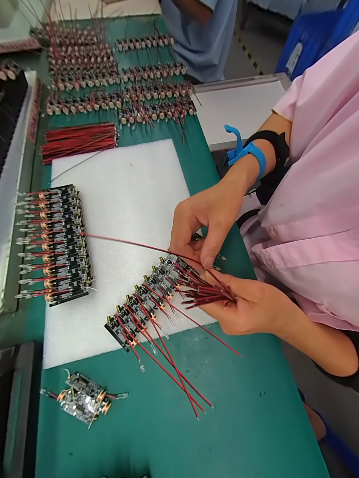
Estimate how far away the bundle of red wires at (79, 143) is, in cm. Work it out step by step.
Endpoints: (40, 149), (117, 130)
Real size ≈ 15.2 cm
Size in pixels = √((117 - 40)² + (149 - 130)²) = 79 px
Focal length ≈ 160 px
Depth = focal length × real size / size in pixels = 160 × 15.2 / 79 = 30.8 cm
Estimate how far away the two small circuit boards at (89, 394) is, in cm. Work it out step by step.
Endpoints: (39, 392), (128, 397)
Real size ≈ 9.5 cm
Size in pixels = √((128 - 39)² + (397 - 392)²) = 89 px
Depth = focal length × real size / size in pixels = 160 × 9.5 / 89 = 17.1 cm
